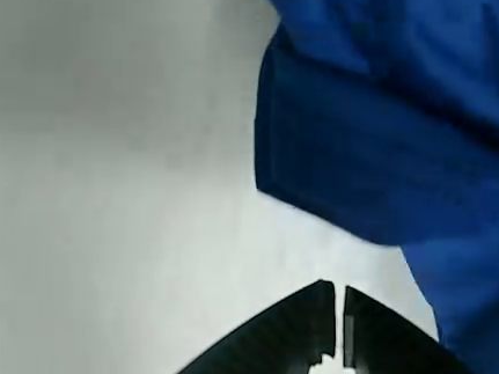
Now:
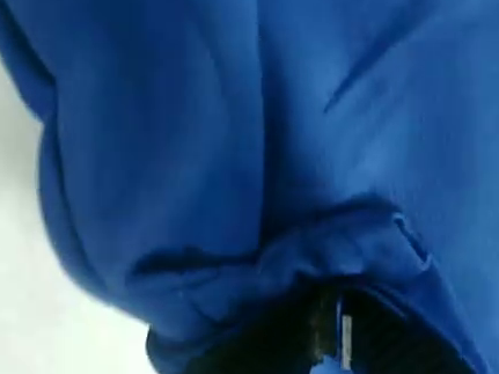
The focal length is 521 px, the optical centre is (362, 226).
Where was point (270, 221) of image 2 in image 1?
out of view
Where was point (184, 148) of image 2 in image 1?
out of view
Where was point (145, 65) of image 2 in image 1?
out of view
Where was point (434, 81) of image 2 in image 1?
out of view
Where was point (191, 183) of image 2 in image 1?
out of view
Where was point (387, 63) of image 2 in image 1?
out of view
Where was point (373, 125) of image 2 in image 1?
out of view
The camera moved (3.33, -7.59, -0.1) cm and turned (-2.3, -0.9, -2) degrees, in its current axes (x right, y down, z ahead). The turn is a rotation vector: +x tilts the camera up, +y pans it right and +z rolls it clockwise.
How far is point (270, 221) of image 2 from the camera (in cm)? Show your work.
Match in image 1: out of view, so can't triangulate
Depth by eye ≈ 11.8 cm
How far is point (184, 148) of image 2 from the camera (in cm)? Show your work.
Match in image 1: out of view, so can't triangulate
Depth by eye ≈ 10.7 cm
